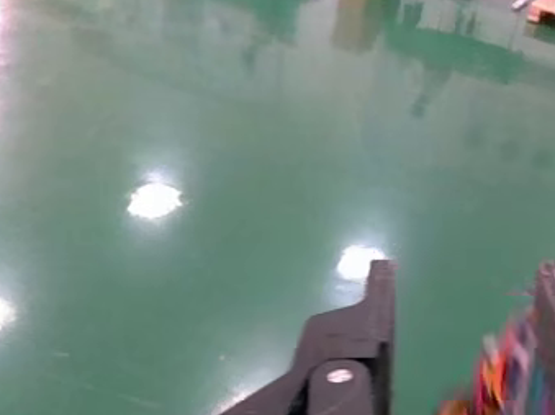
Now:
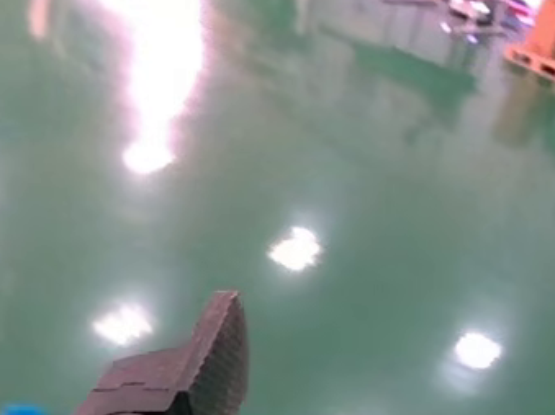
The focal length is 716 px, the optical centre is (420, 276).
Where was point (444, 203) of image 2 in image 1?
[295, 120]
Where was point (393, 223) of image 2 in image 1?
[245, 149]
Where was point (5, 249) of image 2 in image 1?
out of view
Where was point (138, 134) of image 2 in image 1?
out of view
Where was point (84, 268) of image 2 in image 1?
out of view
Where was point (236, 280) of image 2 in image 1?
[90, 239]
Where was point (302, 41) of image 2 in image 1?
out of view
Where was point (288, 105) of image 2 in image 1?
[104, 43]
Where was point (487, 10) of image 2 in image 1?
out of view
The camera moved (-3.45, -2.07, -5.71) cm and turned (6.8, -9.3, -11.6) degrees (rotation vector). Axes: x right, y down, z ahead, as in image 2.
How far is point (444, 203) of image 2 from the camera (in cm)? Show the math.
Same point in image 1: (295, 120)
Lens distortion: small
Corrected for the turn = (295, 120) rotated by (-6.8, 9.3, 11.6) degrees = (437, 198)
Parallax in x = 437 - 444 = -7 px, too small to triangulate
Estimated depth ~ 345.5 cm
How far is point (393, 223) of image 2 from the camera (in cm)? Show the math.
Same point in image 1: (245, 149)
Lens distortion: small
Corrected for the turn = (245, 149) rotated by (-6.8, 9.3, 11.6) degrees = (385, 217)
Parallax in x = 385 - 393 = -8 px, too small to triangulate
Estimated depth ~ 309.1 cm
